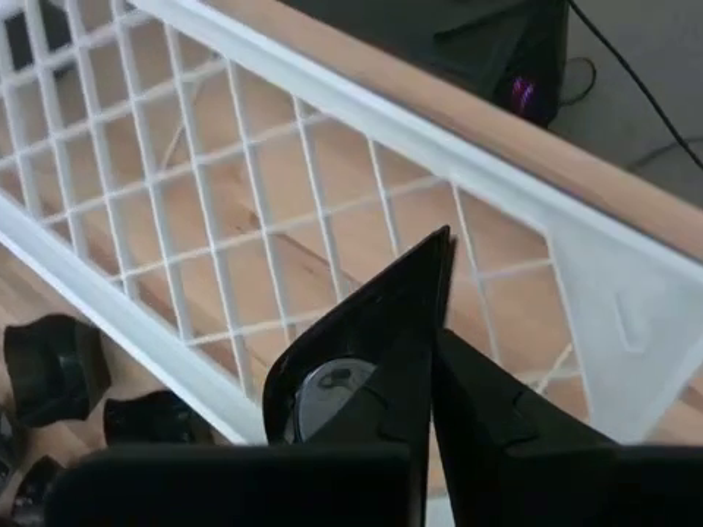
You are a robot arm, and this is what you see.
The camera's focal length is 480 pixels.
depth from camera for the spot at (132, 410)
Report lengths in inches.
approximately 14.7 inches
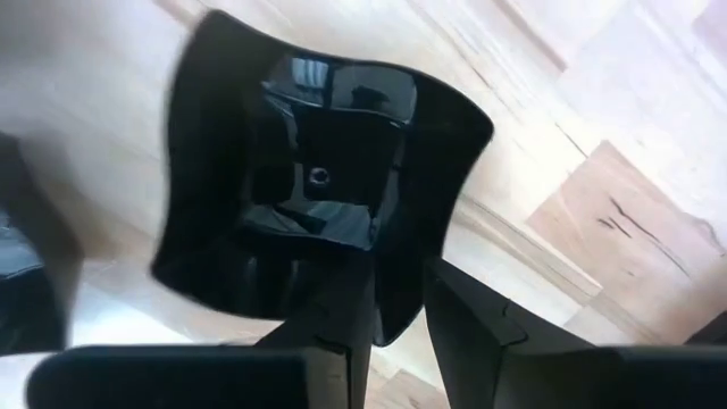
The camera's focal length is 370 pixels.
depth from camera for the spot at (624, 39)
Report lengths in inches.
approximately 5.3 inches
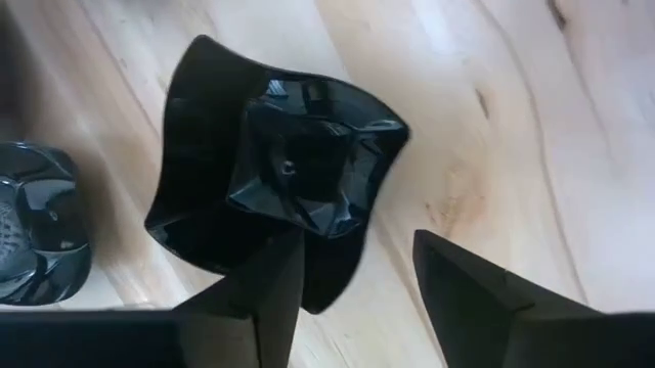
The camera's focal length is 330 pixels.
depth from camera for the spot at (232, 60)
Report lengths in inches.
approximately 4.8 inches
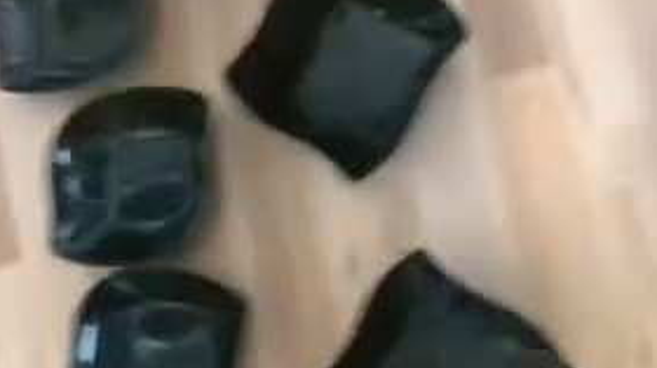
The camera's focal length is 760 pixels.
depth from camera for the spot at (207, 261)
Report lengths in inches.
approximately 15.7 inches
